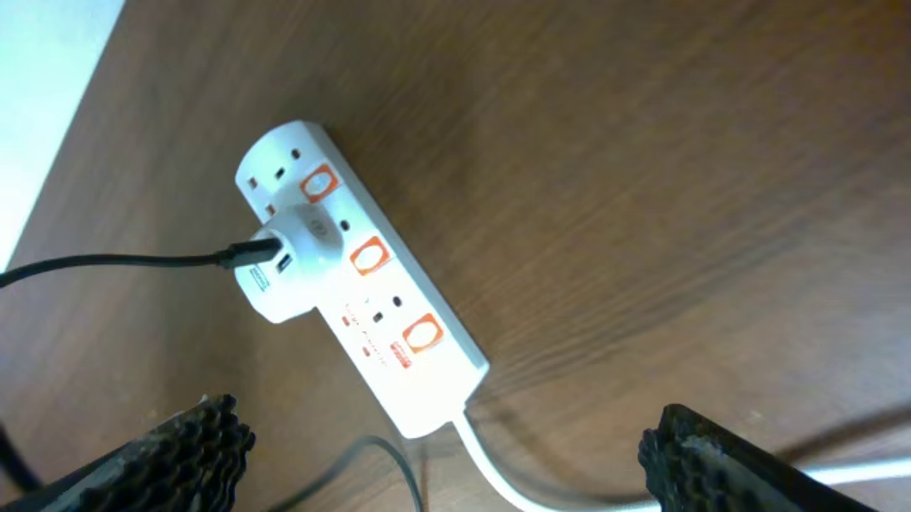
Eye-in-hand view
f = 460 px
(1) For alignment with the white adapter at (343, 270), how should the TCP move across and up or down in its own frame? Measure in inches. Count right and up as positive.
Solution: (-2.6, -2.0)
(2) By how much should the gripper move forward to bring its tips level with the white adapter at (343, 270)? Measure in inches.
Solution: 6.8
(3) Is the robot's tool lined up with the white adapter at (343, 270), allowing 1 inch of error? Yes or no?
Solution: No.
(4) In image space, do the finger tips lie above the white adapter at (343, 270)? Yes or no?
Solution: No.
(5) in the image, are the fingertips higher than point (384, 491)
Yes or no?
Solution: Yes.
